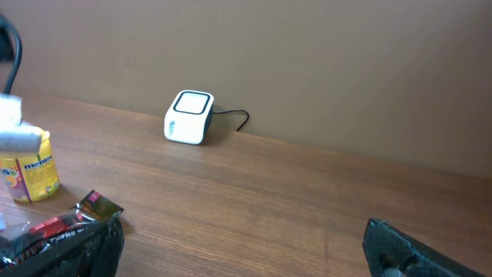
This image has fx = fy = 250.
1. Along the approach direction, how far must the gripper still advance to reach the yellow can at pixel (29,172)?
Around 20.1 cm forward.
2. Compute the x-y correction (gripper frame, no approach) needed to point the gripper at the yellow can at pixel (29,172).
Go 28.2 cm to the left and 10.5 cm down.
